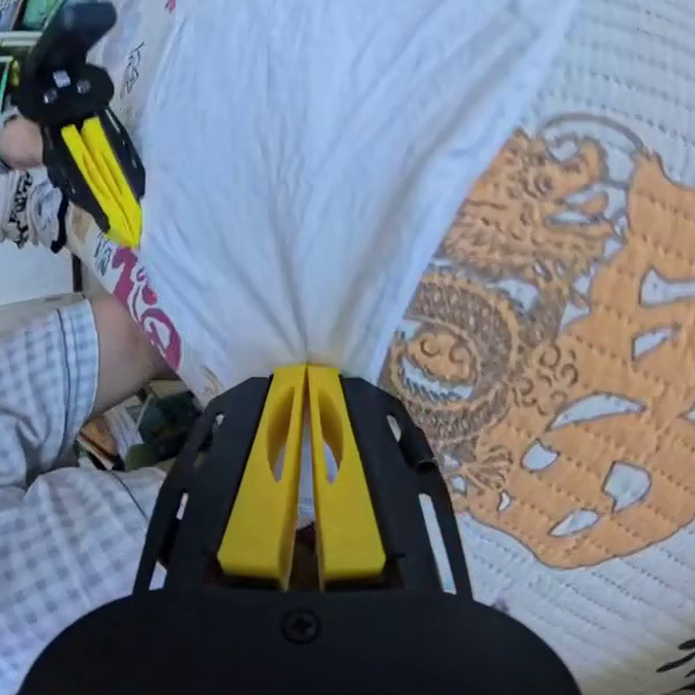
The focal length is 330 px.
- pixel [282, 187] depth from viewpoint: 16.8 centimetres
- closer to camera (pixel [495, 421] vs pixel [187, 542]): pixel [187, 542]
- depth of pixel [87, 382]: 34.0 centimetres
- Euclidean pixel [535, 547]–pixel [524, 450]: 5.2 centimetres
